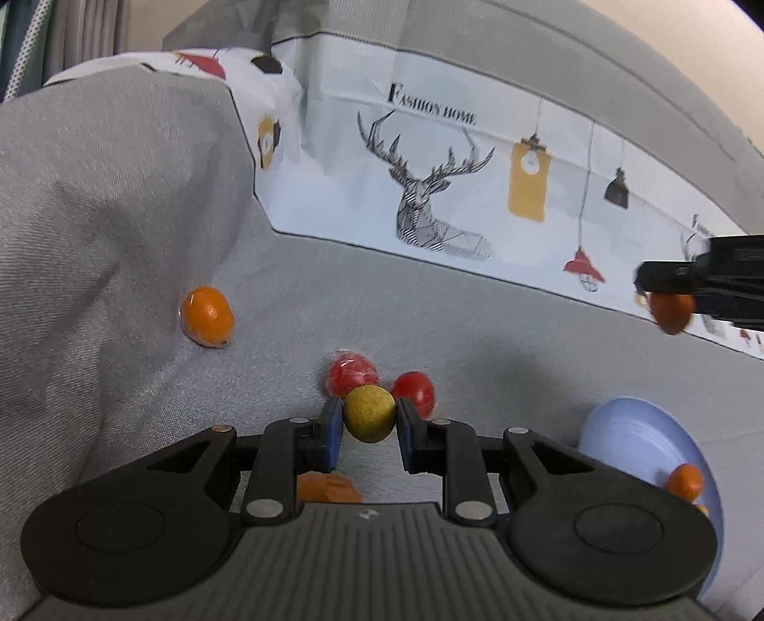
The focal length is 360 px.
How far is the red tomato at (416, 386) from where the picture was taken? Approximately 21 centimetres.
